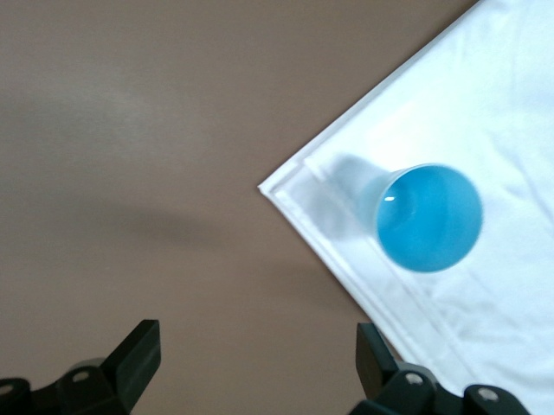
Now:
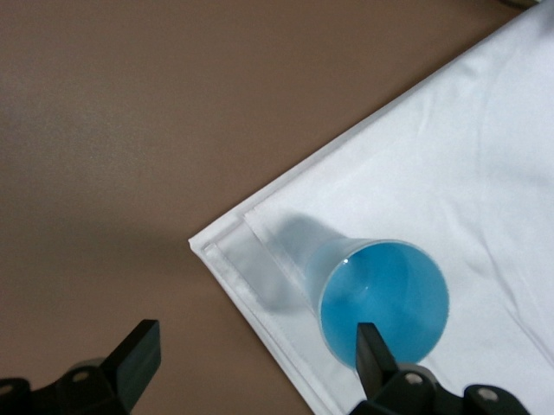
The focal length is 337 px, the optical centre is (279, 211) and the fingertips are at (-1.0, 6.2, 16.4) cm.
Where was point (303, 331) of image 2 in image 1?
[359, 254]
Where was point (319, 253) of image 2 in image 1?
[369, 187]
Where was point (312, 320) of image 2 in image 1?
[367, 244]
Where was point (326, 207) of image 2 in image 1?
[373, 147]
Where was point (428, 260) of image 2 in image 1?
[464, 180]
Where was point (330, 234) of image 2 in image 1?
[377, 170]
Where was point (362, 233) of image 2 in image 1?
[405, 166]
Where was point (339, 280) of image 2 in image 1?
[389, 209]
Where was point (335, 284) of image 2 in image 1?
[385, 212]
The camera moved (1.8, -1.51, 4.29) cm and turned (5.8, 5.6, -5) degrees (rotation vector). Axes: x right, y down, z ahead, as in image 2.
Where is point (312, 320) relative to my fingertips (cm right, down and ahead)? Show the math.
Same point in image 1: (367, 244)
Lens distortion: small
Without the rotation = (367, 244) rotated by (-5.8, -5.6, 5) degrees = (329, 284)
Shift in y = 284 − 320 = -36 px
Pixels from centre = 284 − 211 = 73 px
Depth = (focal length × move down − pixels from centre × move ahead) / shift = (337 × (-1.51) − 73 × 4.29) / (-36) = (-508.87 − 313.17) / (-36) = -822.04 / (-36) = 22.8 cm
Right of the camera = (x − centre x) × depth / focal length = (312 − 279) × 22.8 / 337 = 2.2 cm
Down from the camera = (y − centre y) × depth / focal length = (320 − 211) × 22.8 / 337 = 7.4 cm
Offset = (right, down, depth) − fingertips = (2.2, 7.4, 22.8) − (-1.0, 6.2, 16.4) = (3.2, 1.2, 6.4) cm
Between the fingers? no
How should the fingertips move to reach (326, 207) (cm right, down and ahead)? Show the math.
Same point in image 1: (373, 147)
Lens distortion: small
Without the rotation = (373, 147) rotated by (-5.8, -5.6, 5) degrees = (341, 189)
Shift in y = 189 − 207 = -18 px
Pixels from centre = 189 − 211 = -22 px
Depth = (focal length × move down − pixels from centre × move ahead) / shift = (337 × (-1.51) − (-22) × 4.29) / (-18) = (-508.87 − (-94.38)) / (-18) = -414.49 / (-18) = 23.0 cm
Right of the camera = (x − centre x) × depth / focal length = (326 − 279) × 23.0 / 337 = 3.2 cm
Down from the camera = (y − centre y) × depth / focal length = (207 − 211) × 23.0 / 337 = -0.3 cm
Offset = (right, down, depth) − fingertips = (3.2, -0.3, 23.0) − (-1.0, 6.2, 16.4) = (4.2, -6.5, 6.6) cm
Between the fingers? no
